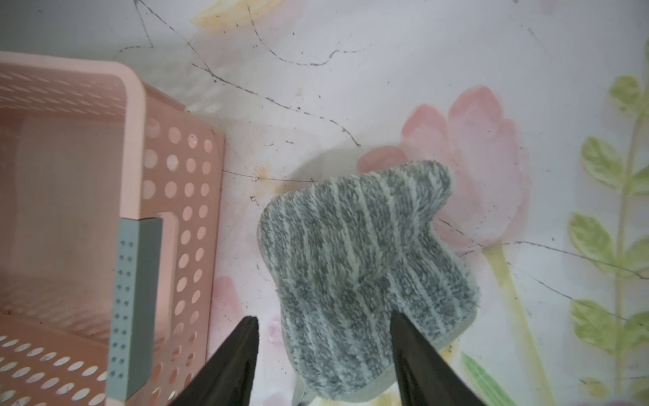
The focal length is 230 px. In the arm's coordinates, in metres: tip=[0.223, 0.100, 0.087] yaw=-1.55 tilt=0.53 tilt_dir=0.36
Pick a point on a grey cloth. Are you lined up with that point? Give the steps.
Grey cloth: at (359, 260)
Spot straight below the gripper: (332, 302)
Error right in the picture ≈ 0.013 m
Error up in the picture ≈ 0.022 m
Picture right, in the arm's axes = (cos(yaw), sin(yaw)) = (cos(-1.55), sin(-1.55)) = (0.021, -1.000)
Picture up, in the arm's axes = (-sin(yaw), cos(yaw)) = (1.000, 0.021)
Move = error right × picture right + error up × picture up = 0.013 × (0.021, -1.000) + 0.022 × (1.000, 0.021) = (0.022, -0.013) m
New position = tip + move = (0.223, 0.100) + (0.022, -0.013) = (0.245, 0.087) m
Length of the move = √(0.022² + (-0.013)²) = 0.026 m
Lined up (within 0.02 m)? 0.026 ≥ 0.02, so no
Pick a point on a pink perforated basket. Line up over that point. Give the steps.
Pink perforated basket: at (106, 154)
Spot straight below the gripper: (332, 302)
Error right in the picture ≈ -0.212 m
Error up in the picture ≈ 0.089 m
Picture right, in the arm's axes = (cos(yaw), sin(yaw)) = (cos(-1.55), sin(-1.55)) = (0.021, -1.000)
Picture up, in the arm's axes = (-sin(yaw), cos(yaw)) = (1.000, 0.021)
Move = error right × picture right + error up × picture up = -0.212 × (0.021, -1.000) + 0.089 × (1.000, 0.021) = (0.085, 0.214) m
New position = tip + move = (0.223, 0.100) + (0.085, 0.214) = (0.308, 0.314) m
Length of the move = √(0.085² + 0.214²) = 0.230 m
Lined up to begin with (within 0.02 m)? 0.230 ≥ 0.02, so no
